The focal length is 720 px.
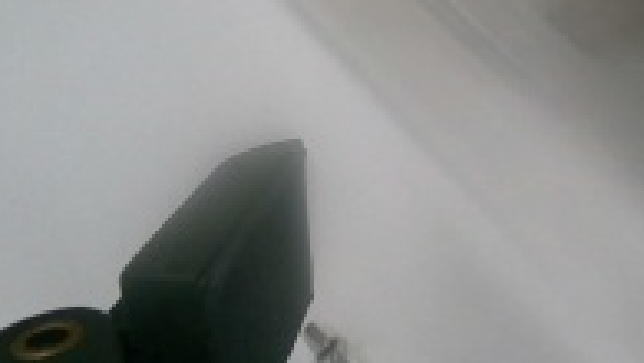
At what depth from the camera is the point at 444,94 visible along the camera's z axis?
21.1 centimetres

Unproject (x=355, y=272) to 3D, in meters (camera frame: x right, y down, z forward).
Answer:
(0.010, 0.024, 0.196)

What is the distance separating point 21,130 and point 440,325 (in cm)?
14.7

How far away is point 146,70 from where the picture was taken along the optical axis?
244 millimetres

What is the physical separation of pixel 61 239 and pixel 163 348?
0.163 meters

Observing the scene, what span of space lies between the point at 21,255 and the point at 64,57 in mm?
68

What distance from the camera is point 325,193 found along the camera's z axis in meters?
0.208

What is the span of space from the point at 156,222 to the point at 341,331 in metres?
0.065

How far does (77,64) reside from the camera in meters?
0.252

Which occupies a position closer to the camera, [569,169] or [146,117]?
[569,169]

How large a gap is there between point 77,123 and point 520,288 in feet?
0.481

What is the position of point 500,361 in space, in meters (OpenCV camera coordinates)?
(0.045, 0.045, 0.176)

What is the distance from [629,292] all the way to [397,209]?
66 mm

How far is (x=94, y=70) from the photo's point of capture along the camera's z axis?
0.816 ft

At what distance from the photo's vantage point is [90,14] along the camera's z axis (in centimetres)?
25.9

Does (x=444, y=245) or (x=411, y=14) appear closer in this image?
(x=444, y=245)

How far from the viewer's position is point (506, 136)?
0.200 meters

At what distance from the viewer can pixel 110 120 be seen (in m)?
0.239

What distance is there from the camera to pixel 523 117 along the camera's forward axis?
0.659 feet

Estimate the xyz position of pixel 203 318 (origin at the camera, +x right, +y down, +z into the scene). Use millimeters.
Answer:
(-11, 13, 72)

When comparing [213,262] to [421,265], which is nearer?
[213,262]

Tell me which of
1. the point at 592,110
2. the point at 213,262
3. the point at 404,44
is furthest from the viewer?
the point at 404,44

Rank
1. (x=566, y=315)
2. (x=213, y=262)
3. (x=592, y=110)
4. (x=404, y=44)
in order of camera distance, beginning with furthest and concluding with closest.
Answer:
(x=404, y=44)
(x=592, y=110)
(x=566, y=315)
(x=213, y=262)
